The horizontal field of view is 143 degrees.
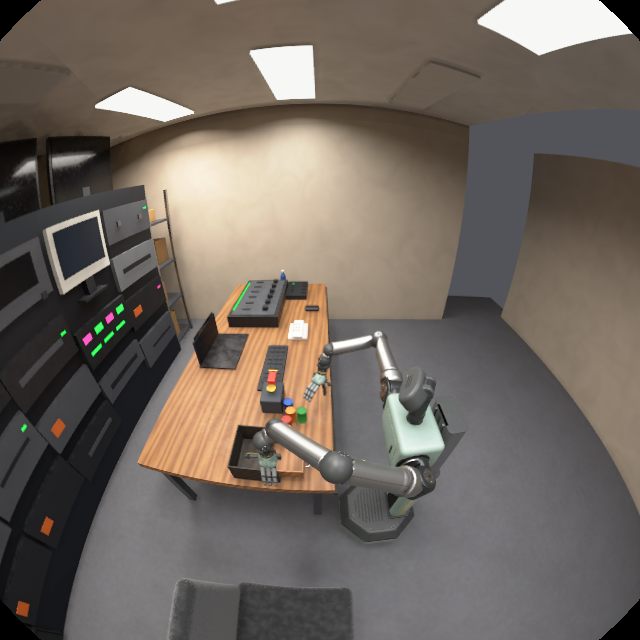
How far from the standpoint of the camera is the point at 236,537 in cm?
135.4

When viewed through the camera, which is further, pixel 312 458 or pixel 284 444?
pixel 284 444

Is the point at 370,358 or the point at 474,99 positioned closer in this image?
the point at 474,99

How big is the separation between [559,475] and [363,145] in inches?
176.79

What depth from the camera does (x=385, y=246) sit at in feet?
11.397

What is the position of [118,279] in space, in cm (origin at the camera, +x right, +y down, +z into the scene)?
(-195.4, -39.3, 192.4)

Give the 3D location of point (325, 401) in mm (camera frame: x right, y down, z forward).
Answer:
(38, 560, 1699)

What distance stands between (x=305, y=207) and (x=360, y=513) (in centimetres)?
338.9

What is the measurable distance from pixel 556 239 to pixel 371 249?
9.909ft

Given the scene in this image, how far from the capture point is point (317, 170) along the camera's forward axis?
2.936 meters

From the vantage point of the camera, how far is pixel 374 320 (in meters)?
4.061

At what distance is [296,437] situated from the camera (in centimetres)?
73.9

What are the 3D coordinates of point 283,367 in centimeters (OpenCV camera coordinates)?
(-28.5, 37.1, 196.5)

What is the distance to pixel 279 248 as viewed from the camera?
11.462 feet

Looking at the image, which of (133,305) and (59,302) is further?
(133,305)

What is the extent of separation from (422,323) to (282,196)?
290.5 centimetres

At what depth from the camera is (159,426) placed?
1408 millimetres

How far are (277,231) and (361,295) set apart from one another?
5.169 feet

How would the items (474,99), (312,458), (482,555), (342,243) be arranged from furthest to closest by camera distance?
(342,243) > (474,99) > (482,555) > (312,458)

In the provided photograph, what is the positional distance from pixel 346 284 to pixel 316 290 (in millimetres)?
705

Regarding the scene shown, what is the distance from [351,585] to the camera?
1.059 m

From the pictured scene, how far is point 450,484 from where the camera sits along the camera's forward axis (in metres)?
1.701

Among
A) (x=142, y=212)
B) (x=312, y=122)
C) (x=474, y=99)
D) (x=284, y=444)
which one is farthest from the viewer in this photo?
(x=312, y=122)
